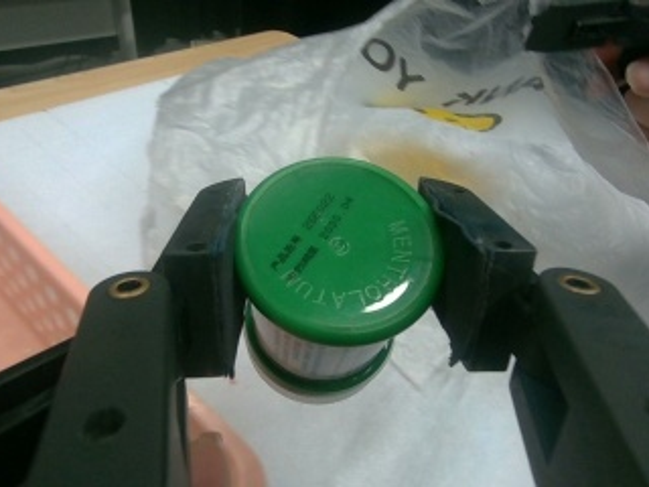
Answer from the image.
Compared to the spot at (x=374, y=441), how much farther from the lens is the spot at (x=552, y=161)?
Something like 22.5 cm.
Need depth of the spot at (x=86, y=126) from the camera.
Its depth is about 36.6 cm.
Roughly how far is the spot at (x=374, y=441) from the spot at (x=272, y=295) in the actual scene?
It's about 17.2 cm.
